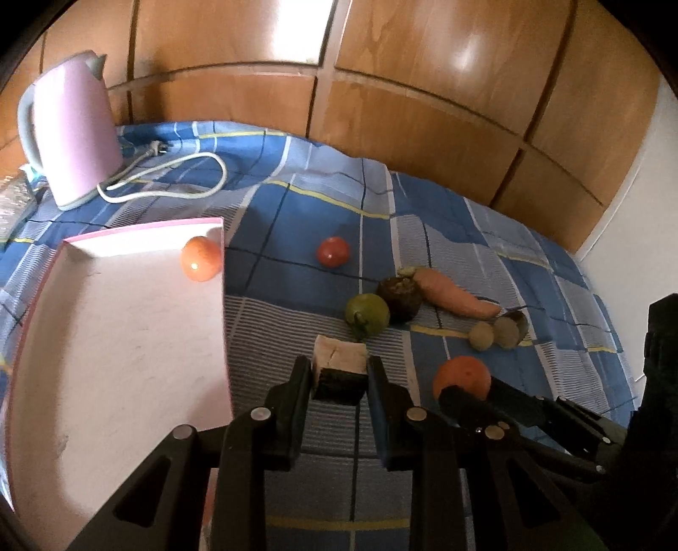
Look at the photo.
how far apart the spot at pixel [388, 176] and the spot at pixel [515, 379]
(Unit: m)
about 0.310 meters
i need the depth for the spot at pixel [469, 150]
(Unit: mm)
about 372 millimeters
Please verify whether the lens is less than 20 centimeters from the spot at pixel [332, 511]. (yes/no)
yes
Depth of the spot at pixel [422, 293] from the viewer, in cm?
about 22.5 centimeters
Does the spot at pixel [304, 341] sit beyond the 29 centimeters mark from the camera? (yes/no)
no
